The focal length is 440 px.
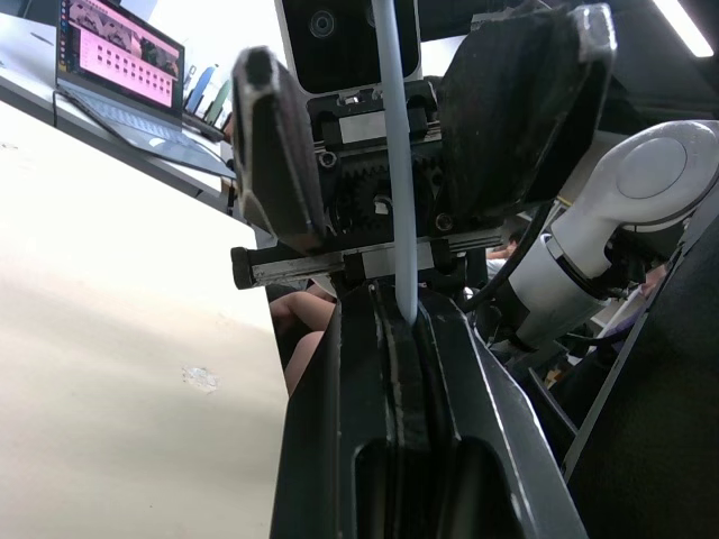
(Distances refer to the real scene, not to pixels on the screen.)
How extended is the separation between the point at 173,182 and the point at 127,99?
285 millimetres

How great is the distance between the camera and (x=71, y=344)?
0.251 meters

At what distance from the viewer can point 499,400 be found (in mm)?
61

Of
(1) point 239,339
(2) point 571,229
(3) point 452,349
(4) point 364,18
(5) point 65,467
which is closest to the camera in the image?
(3) point 452,349

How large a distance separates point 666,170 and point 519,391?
0.236 meters

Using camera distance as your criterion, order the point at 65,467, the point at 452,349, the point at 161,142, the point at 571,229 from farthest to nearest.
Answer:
the point at 161,142 → the point at 571,229 → the point at 65,467 → the point at 452,349

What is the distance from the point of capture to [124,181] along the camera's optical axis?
21.30 inches

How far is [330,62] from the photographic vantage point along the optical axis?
14.3 centimetres

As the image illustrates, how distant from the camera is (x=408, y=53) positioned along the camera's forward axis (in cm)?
14.0

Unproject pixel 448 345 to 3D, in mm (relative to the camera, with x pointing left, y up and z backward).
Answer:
(-14, -11, -66)

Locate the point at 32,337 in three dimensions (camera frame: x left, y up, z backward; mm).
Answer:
(176, -37, -239)

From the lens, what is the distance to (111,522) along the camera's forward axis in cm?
17.7

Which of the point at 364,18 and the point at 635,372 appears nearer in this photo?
the point at 364,18

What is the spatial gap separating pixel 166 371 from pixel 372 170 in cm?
22.0

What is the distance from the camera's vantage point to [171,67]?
3.591 feet

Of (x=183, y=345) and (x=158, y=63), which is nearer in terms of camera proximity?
(x=183, y=345)

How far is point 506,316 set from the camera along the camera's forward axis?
29.6 cm

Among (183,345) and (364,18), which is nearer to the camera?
(364,18)

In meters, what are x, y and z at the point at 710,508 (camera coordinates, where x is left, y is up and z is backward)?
(-0.131, -0.088, -0.160)

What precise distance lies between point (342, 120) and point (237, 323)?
29.4 cm

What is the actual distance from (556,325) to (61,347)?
30.2 cm

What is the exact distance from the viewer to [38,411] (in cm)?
20.2

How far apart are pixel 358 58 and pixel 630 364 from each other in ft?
0.607
